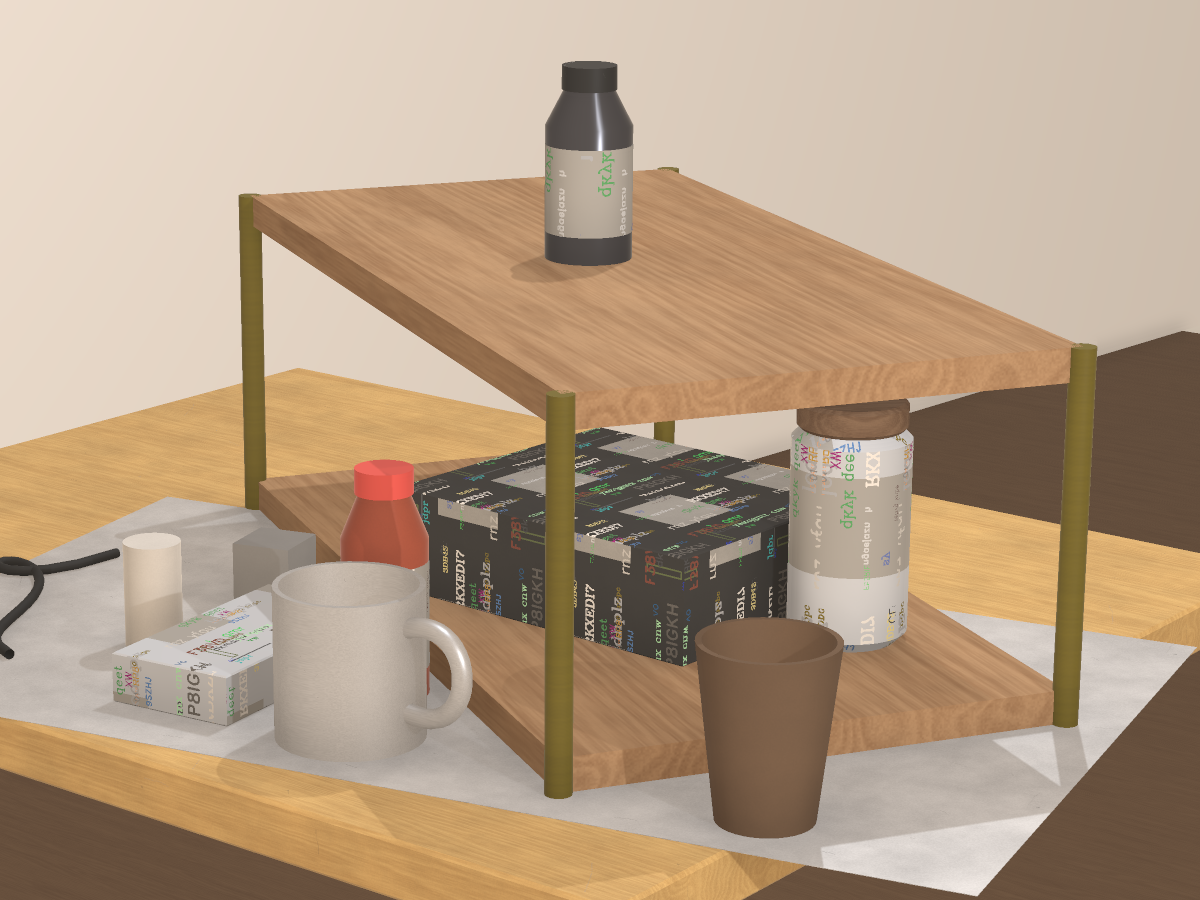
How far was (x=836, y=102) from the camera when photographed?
5433mm

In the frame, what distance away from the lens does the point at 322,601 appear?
1577 millimetres

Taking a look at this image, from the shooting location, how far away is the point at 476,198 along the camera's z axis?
1893 mm

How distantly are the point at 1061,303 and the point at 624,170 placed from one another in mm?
4452

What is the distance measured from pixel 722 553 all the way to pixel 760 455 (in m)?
3.842

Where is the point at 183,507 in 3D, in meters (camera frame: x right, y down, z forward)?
(-0.255, 0.035, 1.944)

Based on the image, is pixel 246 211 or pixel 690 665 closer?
pixel 690 665

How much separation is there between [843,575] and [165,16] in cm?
284.5

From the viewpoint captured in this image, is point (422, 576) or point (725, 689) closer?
point (725, 689)

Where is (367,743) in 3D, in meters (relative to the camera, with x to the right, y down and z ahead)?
(-0.112, 0.141, 1.527)

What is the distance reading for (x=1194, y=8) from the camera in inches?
245.24

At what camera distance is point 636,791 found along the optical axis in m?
1.494

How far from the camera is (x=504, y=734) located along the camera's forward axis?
1.554 metres

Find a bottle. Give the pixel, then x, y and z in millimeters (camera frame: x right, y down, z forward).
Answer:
(588,169), at (-6, -150, 1695)

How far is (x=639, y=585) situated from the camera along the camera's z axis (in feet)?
5.314

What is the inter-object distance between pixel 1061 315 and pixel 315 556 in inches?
174.64

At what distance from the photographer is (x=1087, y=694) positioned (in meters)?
1.631

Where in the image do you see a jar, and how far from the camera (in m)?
(851,521), 1.612 m

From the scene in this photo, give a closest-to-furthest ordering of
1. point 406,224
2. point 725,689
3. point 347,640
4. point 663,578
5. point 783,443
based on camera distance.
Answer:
point 725,689
point 347,640
point 663,578
point 406,224
point 783,443
